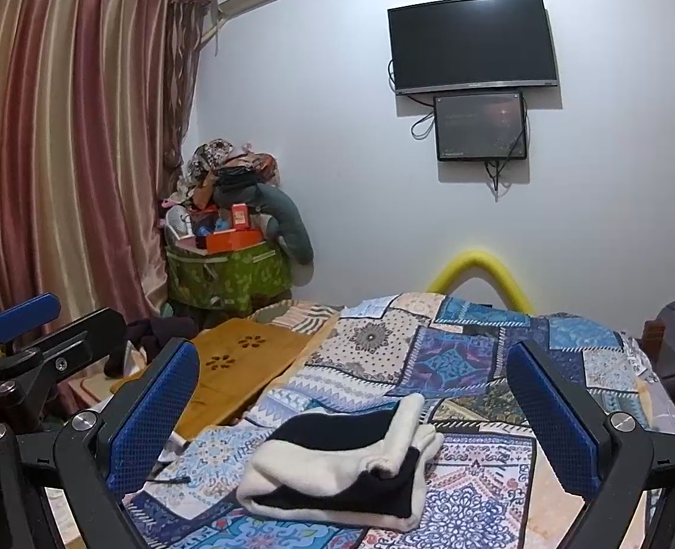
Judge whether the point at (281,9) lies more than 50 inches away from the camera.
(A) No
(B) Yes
(B) Yes
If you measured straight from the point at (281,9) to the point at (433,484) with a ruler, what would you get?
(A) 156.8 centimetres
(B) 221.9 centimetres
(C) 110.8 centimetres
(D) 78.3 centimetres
(B) 221.9 centimetres
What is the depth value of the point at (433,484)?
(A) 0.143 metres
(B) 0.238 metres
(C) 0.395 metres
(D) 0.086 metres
(C) 0.395 metres
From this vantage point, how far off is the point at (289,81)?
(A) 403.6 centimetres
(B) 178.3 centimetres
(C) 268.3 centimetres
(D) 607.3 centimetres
(B) 178.3 centimetres
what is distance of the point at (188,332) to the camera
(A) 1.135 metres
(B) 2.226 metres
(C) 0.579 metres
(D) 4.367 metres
(A) 1.135 metres
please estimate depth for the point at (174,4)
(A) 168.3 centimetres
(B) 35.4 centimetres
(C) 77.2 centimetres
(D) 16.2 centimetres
(A) 168.3 centimetres
